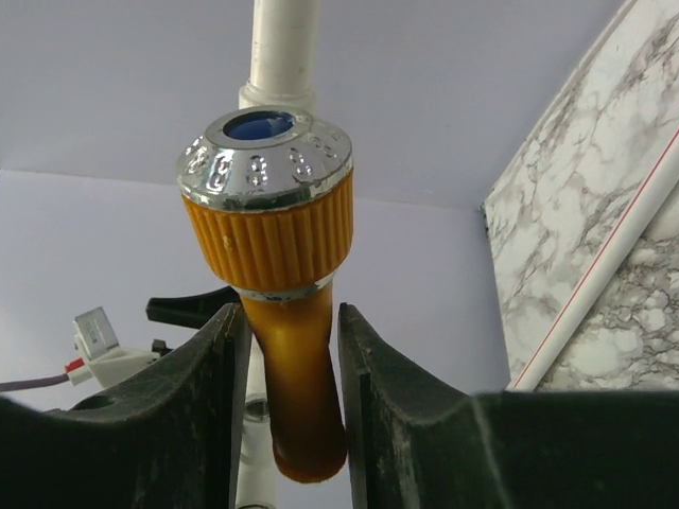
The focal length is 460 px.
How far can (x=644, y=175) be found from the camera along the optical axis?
1.652ft

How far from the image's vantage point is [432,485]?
53 mm

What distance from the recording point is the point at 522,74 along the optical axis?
661mm

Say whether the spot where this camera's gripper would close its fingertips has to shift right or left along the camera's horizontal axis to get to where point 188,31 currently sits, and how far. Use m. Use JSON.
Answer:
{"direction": "left", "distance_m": 0.182}

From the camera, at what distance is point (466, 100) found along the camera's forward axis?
704 mm

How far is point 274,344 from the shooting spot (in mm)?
122

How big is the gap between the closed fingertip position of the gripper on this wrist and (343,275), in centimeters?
69.4

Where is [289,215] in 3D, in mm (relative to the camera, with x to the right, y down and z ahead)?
(-11, -8, 96)

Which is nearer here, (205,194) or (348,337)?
(205,194)

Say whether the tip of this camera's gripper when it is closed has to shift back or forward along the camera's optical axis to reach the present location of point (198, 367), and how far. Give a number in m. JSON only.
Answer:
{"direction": "back", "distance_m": 0.057}

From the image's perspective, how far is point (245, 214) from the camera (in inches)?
3.70

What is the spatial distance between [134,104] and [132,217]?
222 mm

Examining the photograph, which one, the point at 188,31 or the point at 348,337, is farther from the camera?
the point at 188,31

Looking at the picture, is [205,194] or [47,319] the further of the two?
[47,319]

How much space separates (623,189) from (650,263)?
9.6cm

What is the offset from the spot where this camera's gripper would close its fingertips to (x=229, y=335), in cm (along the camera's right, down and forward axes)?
(-1.3, 0.1, -3.4)

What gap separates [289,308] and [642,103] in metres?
0.56

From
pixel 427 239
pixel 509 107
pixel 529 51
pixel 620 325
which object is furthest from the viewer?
pixel 427 239

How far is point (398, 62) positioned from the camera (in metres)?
0.65

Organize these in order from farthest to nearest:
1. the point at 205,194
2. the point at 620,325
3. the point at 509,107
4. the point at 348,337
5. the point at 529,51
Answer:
the point at 509,107, the point at 529,51, the point at 620,325, the point at 348,337, the point at 205,194

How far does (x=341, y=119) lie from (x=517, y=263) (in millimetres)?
362

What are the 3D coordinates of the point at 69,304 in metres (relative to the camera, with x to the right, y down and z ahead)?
(-0.452, 0.084, 0.737)

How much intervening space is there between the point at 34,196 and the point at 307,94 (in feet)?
2.74

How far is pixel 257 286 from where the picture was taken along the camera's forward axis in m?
0.11

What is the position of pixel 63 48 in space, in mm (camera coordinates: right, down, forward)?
(-379, -283, 603)

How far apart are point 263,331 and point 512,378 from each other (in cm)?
69.2

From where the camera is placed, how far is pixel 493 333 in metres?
0.83
